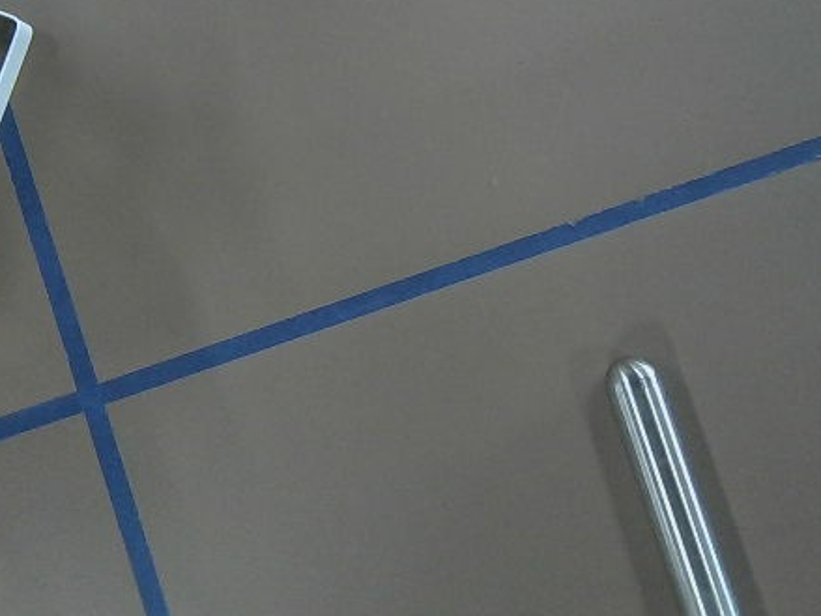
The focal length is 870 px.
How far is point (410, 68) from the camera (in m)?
0.406
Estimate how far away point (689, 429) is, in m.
0.393
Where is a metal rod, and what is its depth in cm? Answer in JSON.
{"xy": [633, 382], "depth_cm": 38.1}
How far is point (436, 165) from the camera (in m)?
0.402
